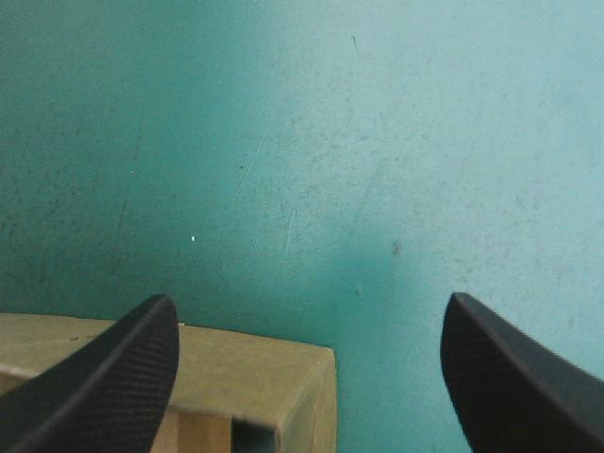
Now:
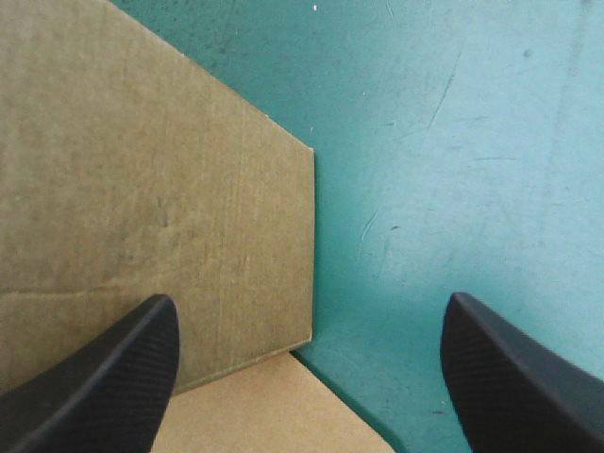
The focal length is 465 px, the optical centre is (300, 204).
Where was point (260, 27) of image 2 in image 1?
[146, 256]
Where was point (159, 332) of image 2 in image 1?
on the gripper
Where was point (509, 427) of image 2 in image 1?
on the gripper
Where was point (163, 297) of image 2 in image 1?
on the gripper
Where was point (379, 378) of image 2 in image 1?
out of view
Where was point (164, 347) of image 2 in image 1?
on the gripper
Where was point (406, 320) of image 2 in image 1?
out of view
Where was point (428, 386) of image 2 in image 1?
out of view
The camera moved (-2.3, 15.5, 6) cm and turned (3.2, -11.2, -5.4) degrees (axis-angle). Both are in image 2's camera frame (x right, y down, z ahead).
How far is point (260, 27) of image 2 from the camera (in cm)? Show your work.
Match in image 1: (146, 256)
Lens distortion: small
Corrected for the turn = (146, 256) rotated by (-3.2, 11.2, 5.4) degrees = (236, 270)
Shift in y = 270 - 27 = 243 px
Pixels from centre = 270 - 204 = 66 px
Depth = (focal length · move down - pixels from centre · move ahead) / shift = (465 · 15.5 - 66 · 6) / 243 = (7207.5 - 396) / 243 = 6811.5 / 243 = 28.0 cm
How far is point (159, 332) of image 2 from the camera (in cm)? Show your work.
Match in image 1: it moves with the camera, so can't triangulate
Depth by eye ≈ 10.8 cm
